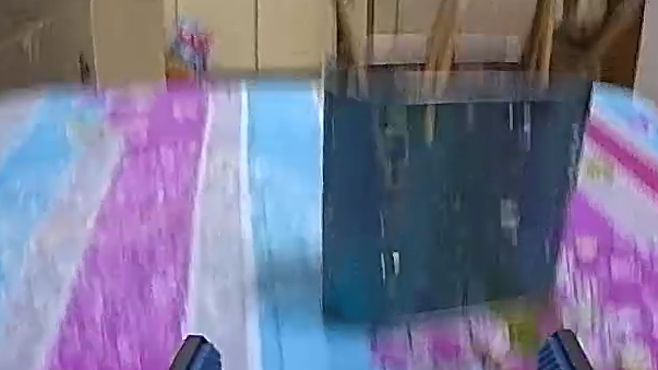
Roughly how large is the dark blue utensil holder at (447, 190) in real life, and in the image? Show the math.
Physical size ≈ 13.4 cm
Opposite edges: (323, 194), (568, 196)
Apparent size = sqrt((568 - 323)^2 + (196 - 194)^2) = 245 px
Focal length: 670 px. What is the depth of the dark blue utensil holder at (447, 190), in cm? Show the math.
Distance = focal length * physical size / apparent size = 670 * 13.4 / 245 = 36.6 cm
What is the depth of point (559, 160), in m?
0.350
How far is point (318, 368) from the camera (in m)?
0.335
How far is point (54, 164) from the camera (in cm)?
54.4
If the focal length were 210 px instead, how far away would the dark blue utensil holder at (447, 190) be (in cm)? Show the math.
Distance = focal length * physical size / apparent size = 210 * 13.4 / 245 = 11.5 cm
